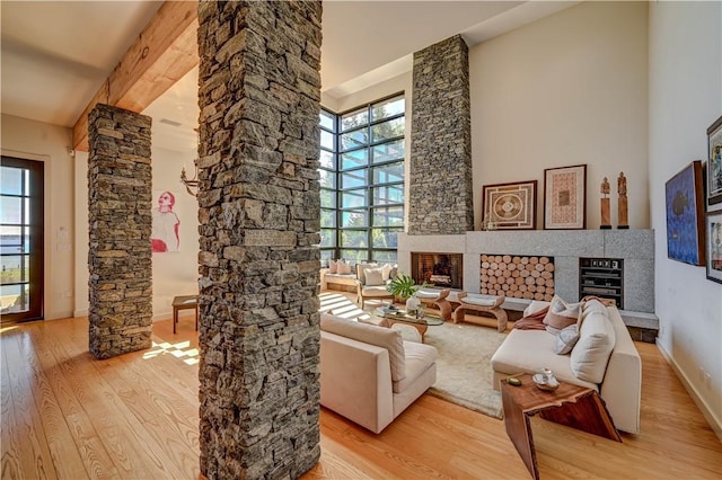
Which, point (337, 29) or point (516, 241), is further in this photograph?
point (516, 241)

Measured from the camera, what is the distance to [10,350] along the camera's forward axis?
3641 millimetres

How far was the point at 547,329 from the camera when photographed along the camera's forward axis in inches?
126

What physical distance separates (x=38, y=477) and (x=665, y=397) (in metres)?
4.65

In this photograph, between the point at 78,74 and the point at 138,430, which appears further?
the point at 78,74

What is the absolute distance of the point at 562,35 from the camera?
5.13 m

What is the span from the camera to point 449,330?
4535 millimetres

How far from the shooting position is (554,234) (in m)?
4.87

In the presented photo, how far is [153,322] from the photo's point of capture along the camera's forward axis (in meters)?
5.04

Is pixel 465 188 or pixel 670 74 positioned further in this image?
pixel 465 188

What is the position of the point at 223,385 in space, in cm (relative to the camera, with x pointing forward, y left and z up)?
(155, 71, -76)

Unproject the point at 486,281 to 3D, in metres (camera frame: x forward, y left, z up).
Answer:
(5.45, -2.30, -0.75)

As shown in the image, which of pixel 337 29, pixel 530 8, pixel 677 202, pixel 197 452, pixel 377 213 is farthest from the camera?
pixel 377 213

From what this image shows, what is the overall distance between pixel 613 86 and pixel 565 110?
66 centimetres

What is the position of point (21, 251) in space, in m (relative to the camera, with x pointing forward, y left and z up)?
(4.75, 5.39, -0.19)

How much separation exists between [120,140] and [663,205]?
6586 millimetres

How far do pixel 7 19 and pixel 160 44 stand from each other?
50.5 inches

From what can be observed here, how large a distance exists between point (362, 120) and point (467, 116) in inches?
124

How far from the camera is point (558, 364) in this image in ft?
7.87

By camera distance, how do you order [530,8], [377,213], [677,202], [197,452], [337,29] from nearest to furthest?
1. [197,452]
2. [337,29]
3. [677,202]
4. [530,8]
5. [377,213]

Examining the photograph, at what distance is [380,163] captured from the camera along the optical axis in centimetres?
778

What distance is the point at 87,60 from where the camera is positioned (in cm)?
297

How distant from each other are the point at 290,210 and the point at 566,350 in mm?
2561
